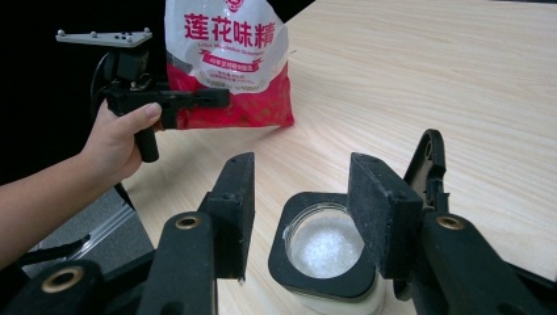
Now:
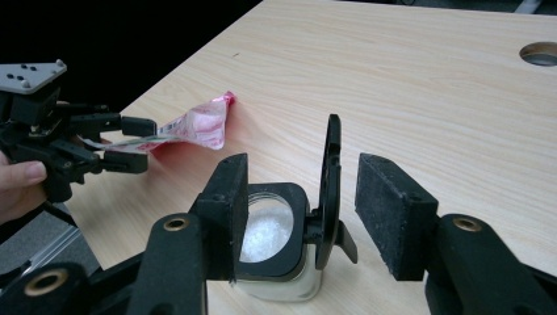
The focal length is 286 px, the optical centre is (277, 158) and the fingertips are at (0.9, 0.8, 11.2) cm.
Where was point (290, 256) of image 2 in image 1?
[361, 278]
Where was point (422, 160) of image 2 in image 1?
[507, 179]
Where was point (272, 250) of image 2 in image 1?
[337, 265]
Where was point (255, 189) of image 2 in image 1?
[321, 199]
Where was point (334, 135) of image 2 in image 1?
[438, 157]
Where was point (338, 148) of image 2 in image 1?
[442, 172]
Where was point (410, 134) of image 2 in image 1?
[491, 148]
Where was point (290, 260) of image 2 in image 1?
[361, 282]
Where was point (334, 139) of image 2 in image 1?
[439, 161]
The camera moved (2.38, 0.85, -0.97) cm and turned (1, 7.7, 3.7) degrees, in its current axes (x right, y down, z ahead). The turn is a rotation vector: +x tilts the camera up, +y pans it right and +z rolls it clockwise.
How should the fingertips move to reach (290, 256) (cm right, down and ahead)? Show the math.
Same point in image 1: (361, 278)
Lens distortion: small
With the camera's turn undone = (361, 278) rotated by (-1, -7.7, -3.7) degrees = (329, 276)
Parallax in x = 329 − 290 = 39 px
Pixels from centre = 329 − 277 = 52 px
Depth = (focal length × move right − pixels from centre × move ahead) / parallax = (286 × 2.38 − 52 × (-0.97)) / 39 = (680.68 − (-50.44)) / 39 = 731.12 / 39 = 18.7 cm
Right of the camera = (x − centre x) × depth / focal length = (290 − 277) × 18.7 / 286 = 0.8 cm
Down from the camera = (y − centre y) × depth / focal length = (256 − 158) × 18.7 / 286 = 6.4 cm
Offset = (right, down, depth) − fingertips = (0.8, 6.4, 18.7) − (0.9, 0.8, 11.2) = (-0.1, 5.6, 7.5) cm
Would the fingertips close on that exact spot? no
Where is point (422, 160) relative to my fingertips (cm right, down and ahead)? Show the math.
Same point in image 1: (507, 179)
Lens distortion: small
With the camera's turn undone = (507, 179) rotated by (-1, -7.7, -3.7) degrees = (451, 170)
Parallax in x = 451 − 422 = 29 px
Pixels from centre = 451 − 277 = 174 px
Depth = (focal length × move right − pixels from centre × move ahead) / parallax = (286 × 2.38 − 174 × (-0.97)) / 29 = (680.68 − (-168.78)) / 29 = 849.46 / 29 = 29.3 cm
Right of the camera ≈ 15.0 cm
Down from the camera ≈ 0.3 cm
Offset = (right, down, depth) − fingertips = (15.0, 0.3, 29.3) − (0.9, 0.8, 11.2) = (14.1, -0.5, 18.1) cm
Would the fingertips close on that exact spot? no
